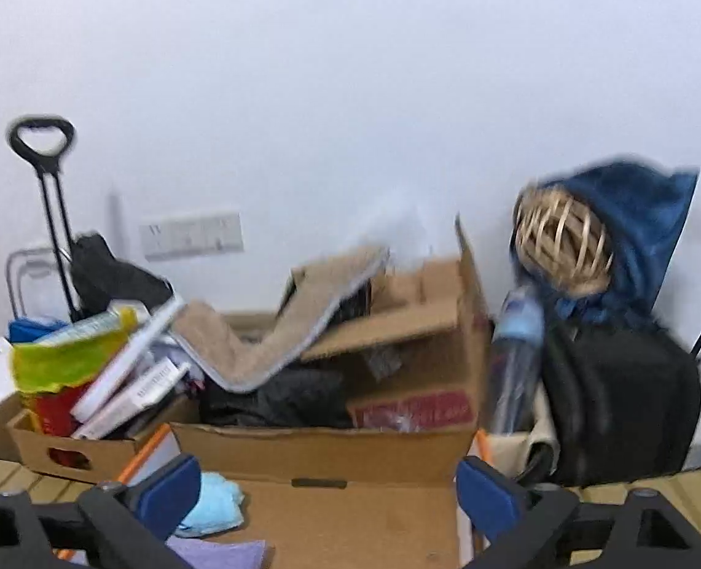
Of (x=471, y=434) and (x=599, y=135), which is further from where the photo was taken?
(x=599, y=135)

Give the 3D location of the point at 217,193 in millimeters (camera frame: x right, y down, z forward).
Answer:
(-289, -207, 972)

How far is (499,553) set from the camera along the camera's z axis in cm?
6.3

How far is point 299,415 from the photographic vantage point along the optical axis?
48.5 cm

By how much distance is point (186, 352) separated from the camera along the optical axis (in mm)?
562

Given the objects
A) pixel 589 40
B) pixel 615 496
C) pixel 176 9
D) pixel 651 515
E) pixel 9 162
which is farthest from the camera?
pixel 9 162

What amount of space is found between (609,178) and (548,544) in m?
0.827

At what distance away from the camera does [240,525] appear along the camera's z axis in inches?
15.16

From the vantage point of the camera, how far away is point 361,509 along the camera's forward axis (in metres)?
0.400

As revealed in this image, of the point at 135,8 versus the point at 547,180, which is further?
the point at 135,8

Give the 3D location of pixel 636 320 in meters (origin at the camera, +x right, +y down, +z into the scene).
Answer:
(0.497, 0.043, 0.682)

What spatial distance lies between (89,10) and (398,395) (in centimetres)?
115.9

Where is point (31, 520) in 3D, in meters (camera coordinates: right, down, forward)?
(-0.059, 0.041, 0.060)

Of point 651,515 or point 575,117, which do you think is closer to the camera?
point 651,515

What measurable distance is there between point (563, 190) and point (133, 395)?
2.486ft

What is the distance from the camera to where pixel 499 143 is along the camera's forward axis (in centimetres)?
87.4

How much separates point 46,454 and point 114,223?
706 millimetres

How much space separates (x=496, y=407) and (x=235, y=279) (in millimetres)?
679

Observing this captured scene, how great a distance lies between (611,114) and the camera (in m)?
0.822

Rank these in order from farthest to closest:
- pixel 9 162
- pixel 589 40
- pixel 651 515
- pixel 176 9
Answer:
pixel 9 162, pixel 176 9, pixel 589 40, pixel 651 515

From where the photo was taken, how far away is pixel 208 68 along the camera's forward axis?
0.899m

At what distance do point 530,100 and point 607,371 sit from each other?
57.2 centimetres

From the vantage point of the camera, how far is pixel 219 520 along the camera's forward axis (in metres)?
0.363
